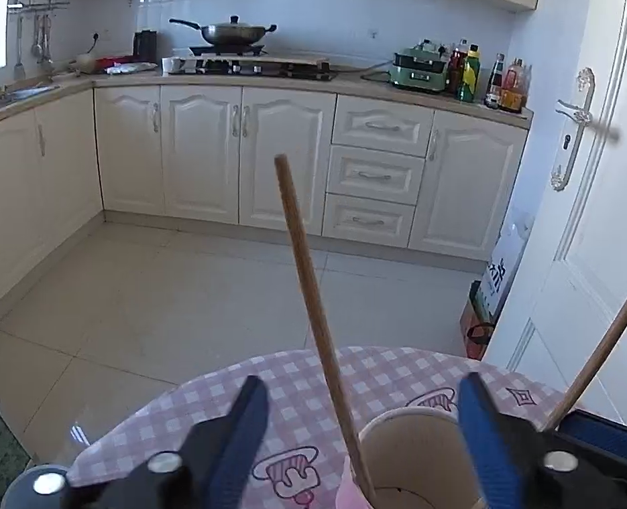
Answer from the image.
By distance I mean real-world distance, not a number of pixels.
Straight-line distance, the spot at <170, 295> to the spot at <192, 335>: 0.26 metres.
Of the spot at <62, 364> and the spot at <416, 35>, the camera is closer to the spot at <62, 364>.
From where the picture was taken, the spot at <430, 341> is about 1.47 metres away.
